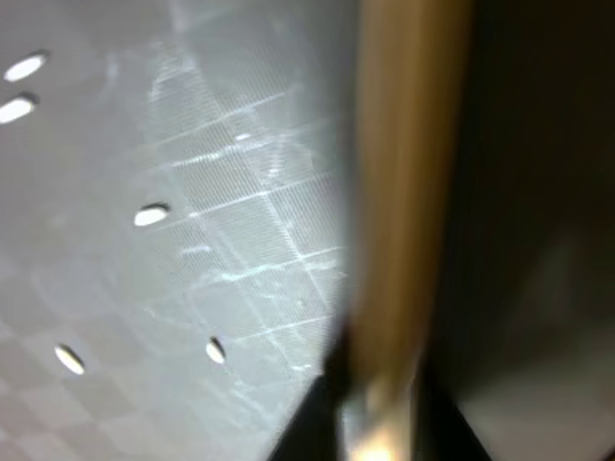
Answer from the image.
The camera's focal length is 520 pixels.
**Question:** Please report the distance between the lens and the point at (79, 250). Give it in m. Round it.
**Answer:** 0.09m

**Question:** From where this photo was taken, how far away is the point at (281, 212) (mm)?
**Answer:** 80mm

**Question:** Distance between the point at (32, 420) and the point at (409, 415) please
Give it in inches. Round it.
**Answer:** 3in

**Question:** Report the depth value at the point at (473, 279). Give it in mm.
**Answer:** 78mm

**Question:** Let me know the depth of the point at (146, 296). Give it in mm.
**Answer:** 94mm

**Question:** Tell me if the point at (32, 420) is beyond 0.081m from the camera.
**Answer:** yes

